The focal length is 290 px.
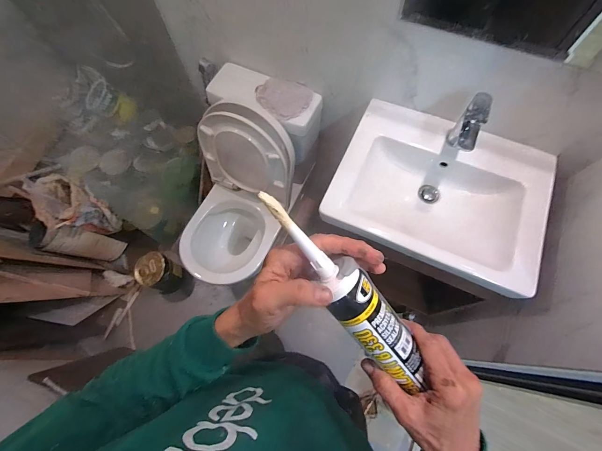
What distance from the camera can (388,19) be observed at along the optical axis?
71.6 cm

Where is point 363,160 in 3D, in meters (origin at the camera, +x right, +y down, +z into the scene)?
(0.183, -0.188, 0.843)

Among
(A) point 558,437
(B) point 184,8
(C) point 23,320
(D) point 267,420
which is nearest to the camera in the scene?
(D) point 267,420

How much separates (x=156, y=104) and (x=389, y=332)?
5.739ft

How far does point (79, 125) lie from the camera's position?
1594 millimetres

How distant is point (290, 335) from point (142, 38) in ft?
5.170

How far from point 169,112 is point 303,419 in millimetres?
1707

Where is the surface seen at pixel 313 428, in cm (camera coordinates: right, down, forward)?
(1.6, 25.6, 36.6)

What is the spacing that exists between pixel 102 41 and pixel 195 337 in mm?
1575

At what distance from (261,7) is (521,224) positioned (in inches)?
37.69

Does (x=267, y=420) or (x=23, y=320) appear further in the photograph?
(x=23, y=320)

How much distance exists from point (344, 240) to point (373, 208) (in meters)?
0.594

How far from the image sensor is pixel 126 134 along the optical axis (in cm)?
169.0

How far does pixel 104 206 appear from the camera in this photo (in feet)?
4.404

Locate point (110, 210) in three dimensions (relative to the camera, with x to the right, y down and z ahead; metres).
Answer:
(-0.889, -0.071, 1.350)

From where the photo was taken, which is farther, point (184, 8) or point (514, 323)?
point (184, 8)

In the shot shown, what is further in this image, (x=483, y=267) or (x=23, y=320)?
(x=23, y=320)

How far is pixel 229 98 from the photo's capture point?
1031mm

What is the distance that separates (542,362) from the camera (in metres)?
0.730

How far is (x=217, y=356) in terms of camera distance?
333 millimetres

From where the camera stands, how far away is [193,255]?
1.313 meters

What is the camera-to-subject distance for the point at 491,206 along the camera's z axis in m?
0.819

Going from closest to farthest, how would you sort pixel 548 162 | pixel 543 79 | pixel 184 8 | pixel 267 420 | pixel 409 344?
pixel 409 344, pixel 267 420, pixel 543 79, pixel 548 162, pixel 184 8
